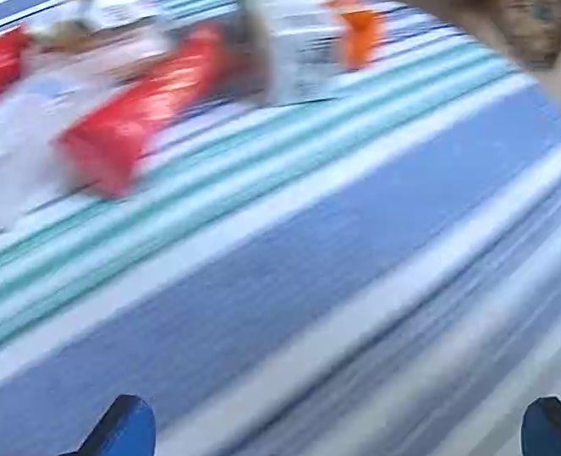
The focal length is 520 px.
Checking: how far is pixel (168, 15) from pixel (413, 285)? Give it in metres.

~0.298 m.

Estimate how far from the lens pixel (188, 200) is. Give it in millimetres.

~238 mm.

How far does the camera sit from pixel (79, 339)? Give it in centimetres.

~18.6 cm.

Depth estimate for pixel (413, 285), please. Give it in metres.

~0.208 m.

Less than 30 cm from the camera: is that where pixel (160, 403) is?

Yep.

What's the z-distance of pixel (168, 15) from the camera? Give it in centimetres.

~38.3 cm.

